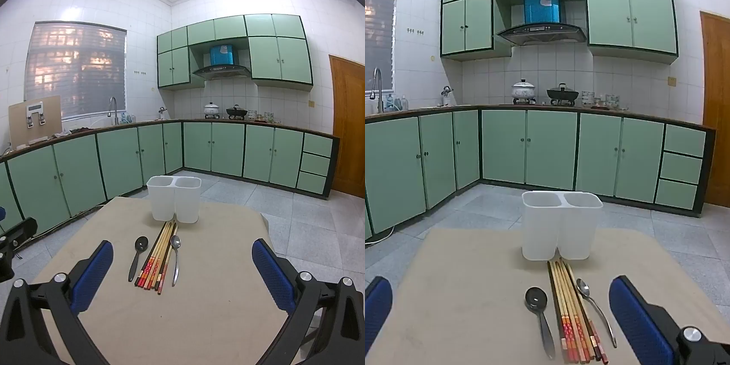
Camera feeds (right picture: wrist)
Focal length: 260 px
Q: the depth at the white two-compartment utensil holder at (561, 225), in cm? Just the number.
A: 49.0
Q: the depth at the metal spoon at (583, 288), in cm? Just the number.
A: 42.6
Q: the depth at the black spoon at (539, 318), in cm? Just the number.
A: 35.7
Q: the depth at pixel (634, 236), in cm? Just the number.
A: 63.9
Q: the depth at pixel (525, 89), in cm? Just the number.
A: 244.5
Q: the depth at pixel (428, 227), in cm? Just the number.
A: 163.8
